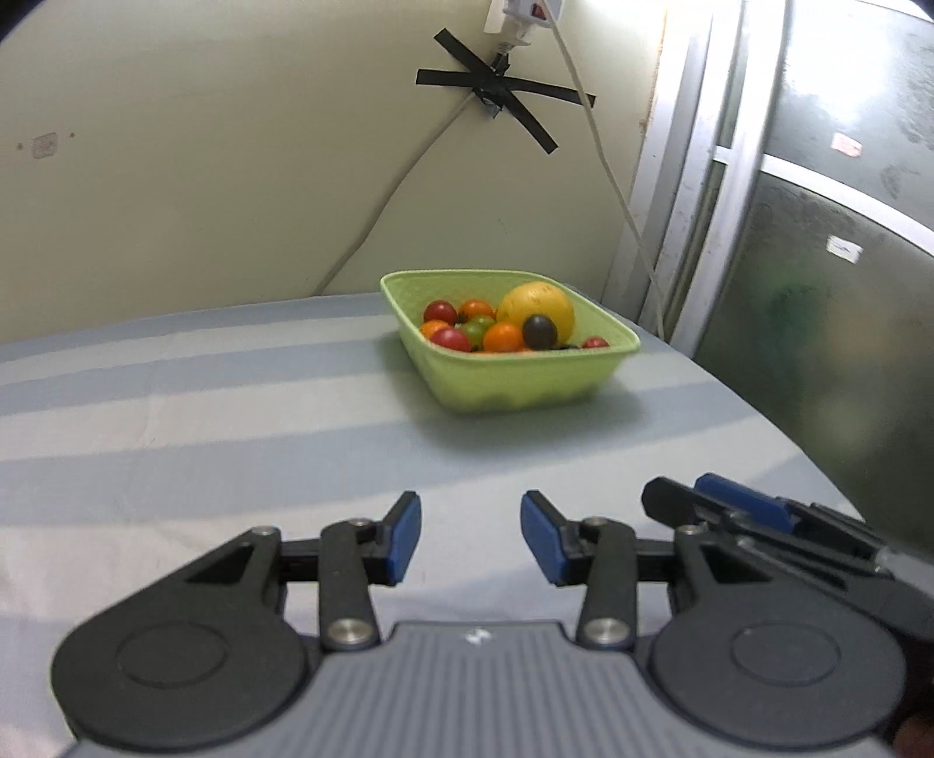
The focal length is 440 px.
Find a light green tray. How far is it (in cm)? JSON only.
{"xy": [468, 382], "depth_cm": 26.8}
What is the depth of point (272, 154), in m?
0.358
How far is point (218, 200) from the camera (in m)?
0.358
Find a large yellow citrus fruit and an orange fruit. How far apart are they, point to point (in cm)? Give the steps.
Large yellow citrus fruit: at (530, 298), depth ≈ 33.4 cm
Orange fruit: at (504, 338), depth ≈ 31.5 cm
Offset in the image plane ≈ 4.1 cm
Depth offset = 33.4 - 31.5 = 1.9 cm
Total distance = √(offset in the image plane² + depth offset²) = √(4.1² + 1.9²) = 4.5 cm
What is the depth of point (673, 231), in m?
0.559
